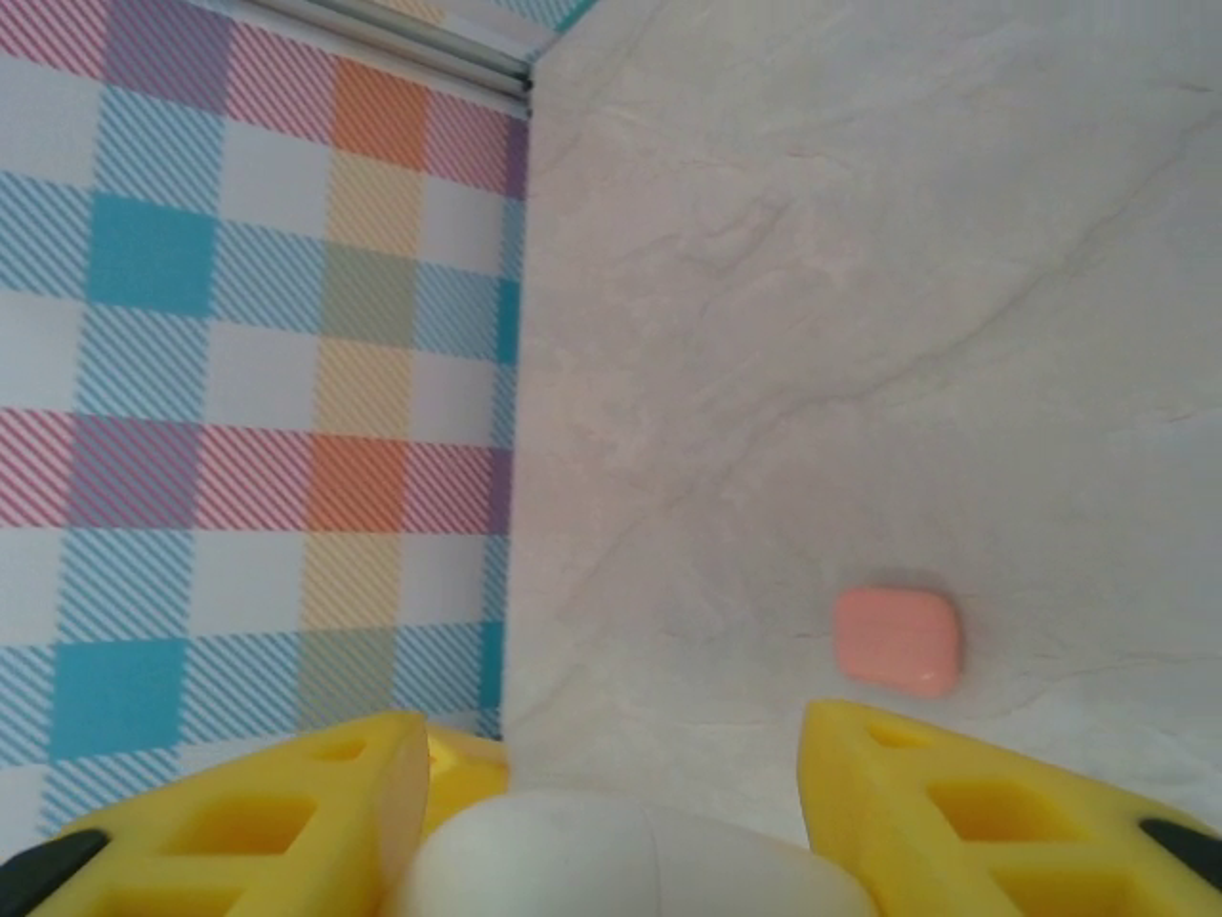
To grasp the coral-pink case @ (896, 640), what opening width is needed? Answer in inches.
2.2 in

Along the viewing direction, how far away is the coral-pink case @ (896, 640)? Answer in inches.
12.6 in

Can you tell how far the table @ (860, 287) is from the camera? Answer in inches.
14.7 in

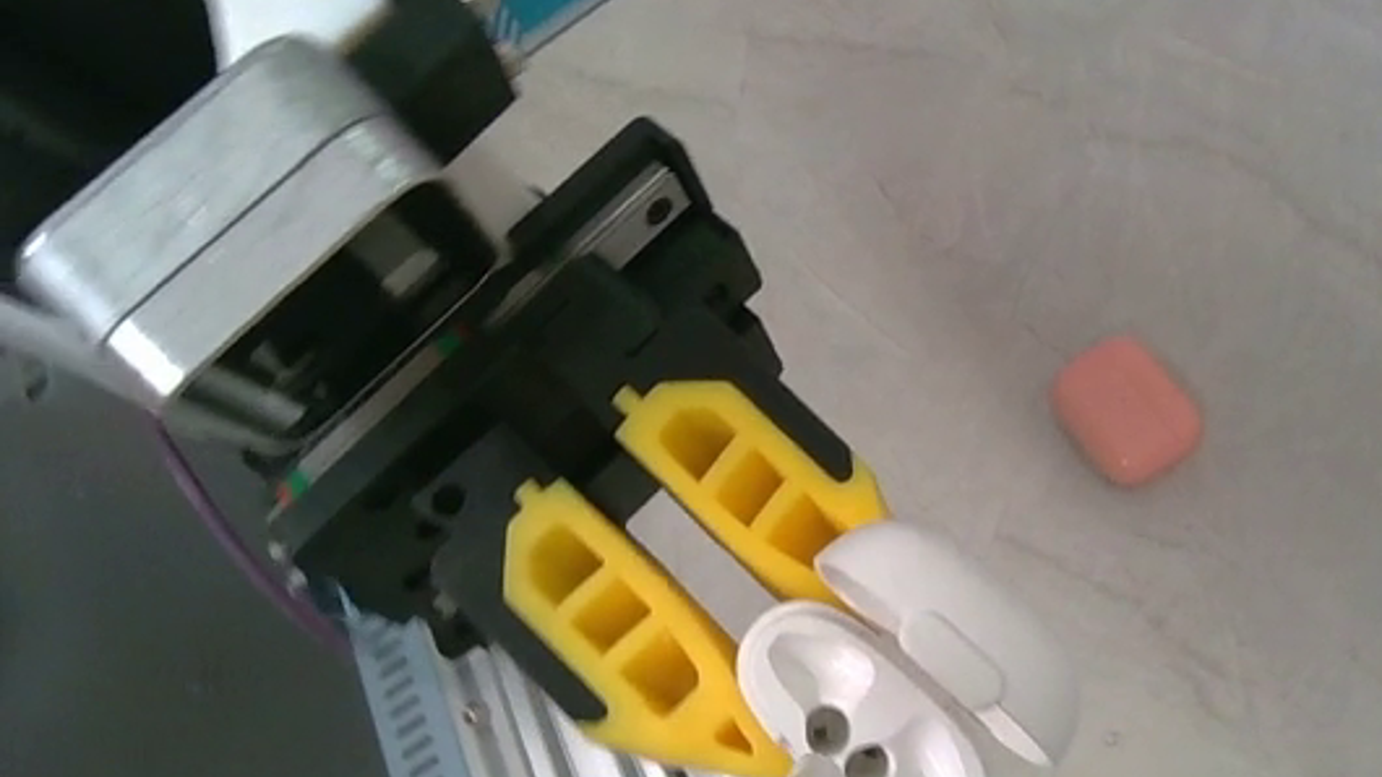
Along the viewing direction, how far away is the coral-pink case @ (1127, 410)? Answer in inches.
16.2 in

